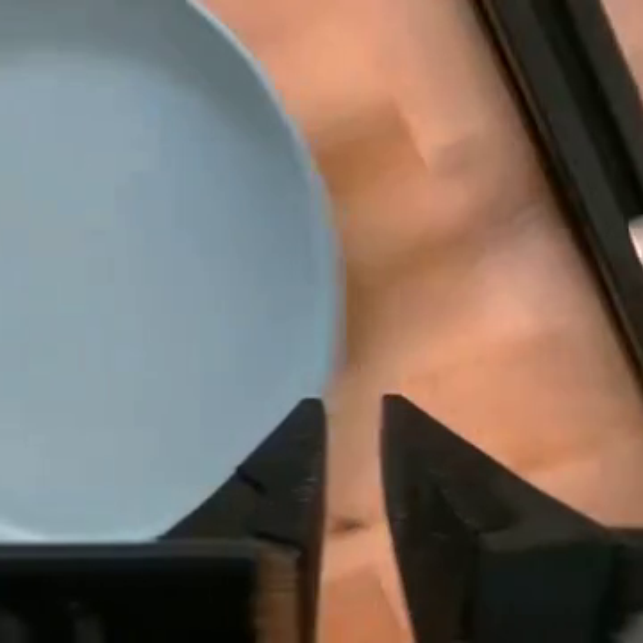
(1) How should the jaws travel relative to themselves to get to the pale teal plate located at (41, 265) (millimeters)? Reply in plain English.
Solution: 97 millimeters to the left, 6 millimeters up and 93 millimeters forward from the fingertips.
